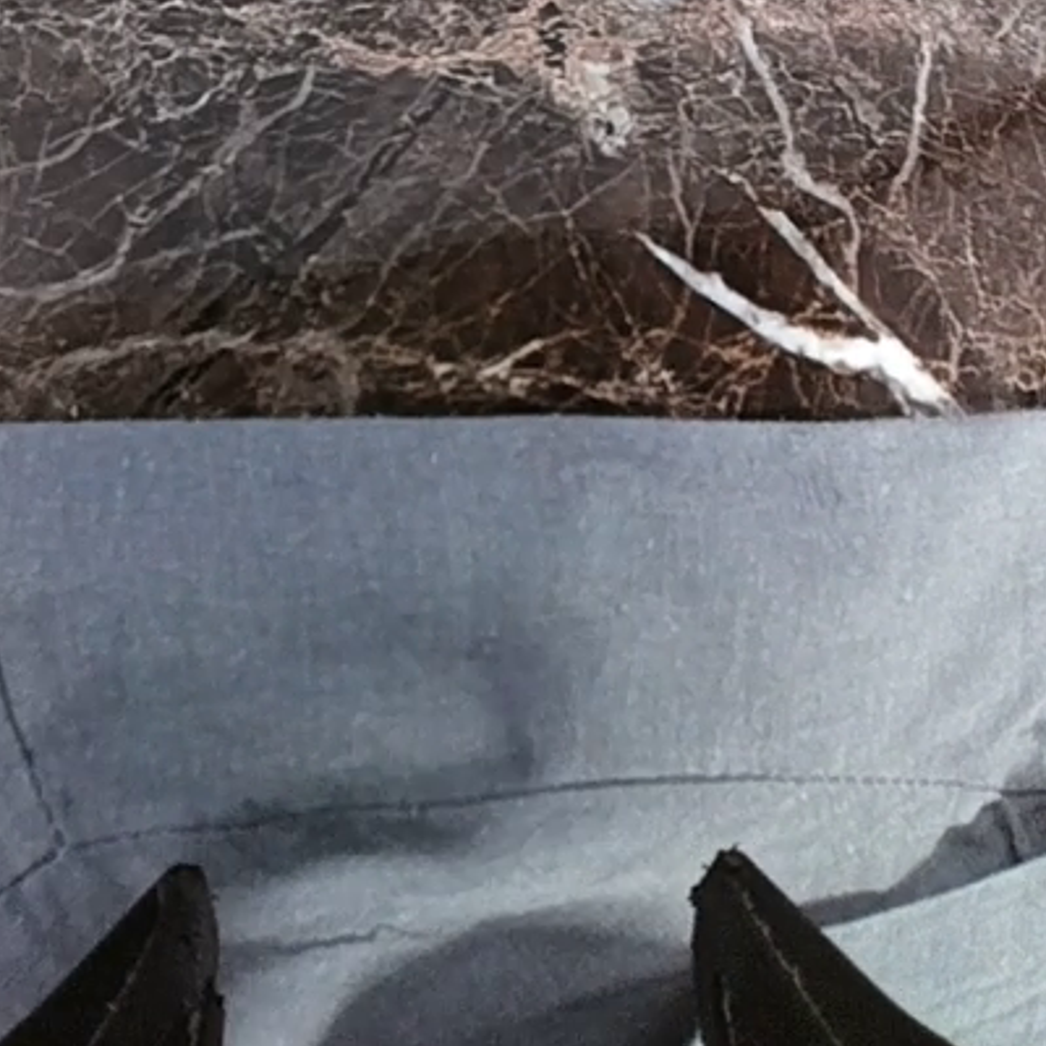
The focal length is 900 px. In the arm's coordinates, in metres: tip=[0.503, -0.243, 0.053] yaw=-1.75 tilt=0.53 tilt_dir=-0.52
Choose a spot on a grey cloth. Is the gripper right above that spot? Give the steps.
Grey cloth: pixel (451, 686)
Going straight down, the gripper lands at: (431, 848)
Offset right in the image: about 0.003 m
Offset up in the image: about 0.022 m
Image right, in the arm's axes = (cos(yaw), sin(yaw)) = (cos(-1.75), sin(-1.75)) = (-0.178, -0.984)
Image up, in the arm's axes = (-sin(yaw), cos(yaw)) = (0.984, -0.178)
Move = offset right * image right + offset up * image up = 0.003 * (-0.178, -0.984) + 0.022 * (0.984, -0.178) = (0.021, -0.007) m
Target = tip + move = (0.503, -0.243) + (0.021, -0.007) = (0.524, -0.250) m
Length of the move = sqrt(0.021^2 + (-0.007)^2) = 0.022 m
Lined up (within 0.02 m)? 0.022 >= 0.02, so no
